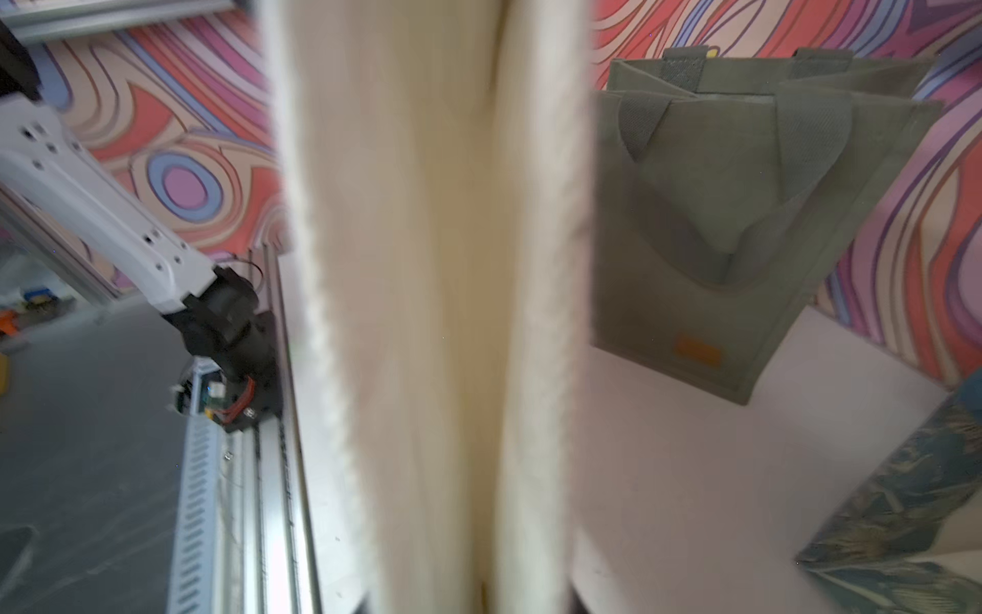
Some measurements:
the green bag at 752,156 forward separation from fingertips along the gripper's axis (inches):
10.1
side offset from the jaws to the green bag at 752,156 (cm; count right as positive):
+23.5
